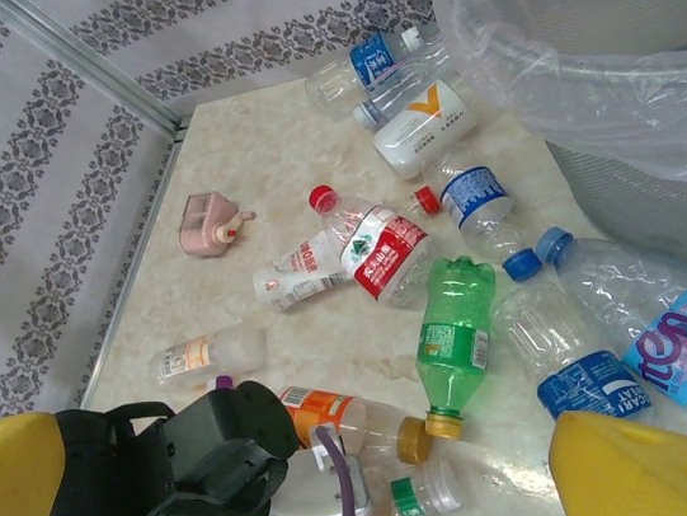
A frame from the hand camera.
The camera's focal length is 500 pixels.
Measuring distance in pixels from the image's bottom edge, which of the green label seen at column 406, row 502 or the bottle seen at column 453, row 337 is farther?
the bottle

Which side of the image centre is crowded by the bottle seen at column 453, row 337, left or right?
right

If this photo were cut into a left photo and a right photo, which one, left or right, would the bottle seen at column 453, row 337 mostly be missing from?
left

